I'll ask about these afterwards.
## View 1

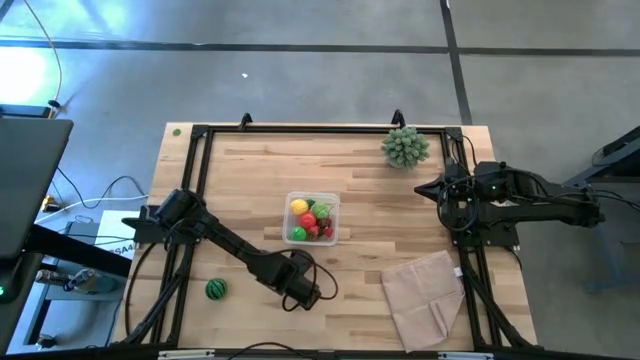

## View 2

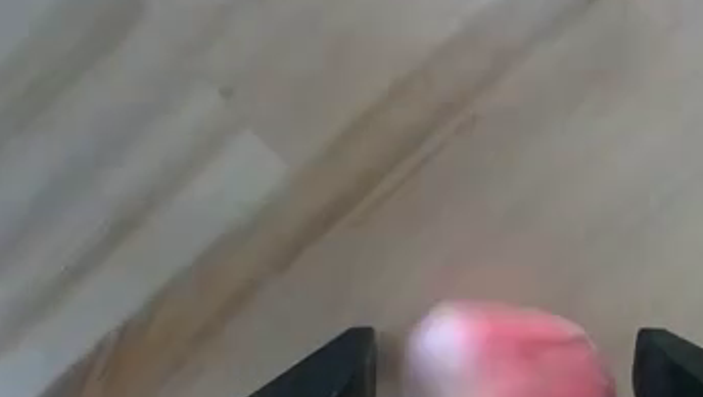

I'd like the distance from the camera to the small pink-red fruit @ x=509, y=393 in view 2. Depth: 9.2 cm.
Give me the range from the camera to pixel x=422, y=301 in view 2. I'd estimate 10.7 cm.
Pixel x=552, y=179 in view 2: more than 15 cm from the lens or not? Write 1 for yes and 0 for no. 0
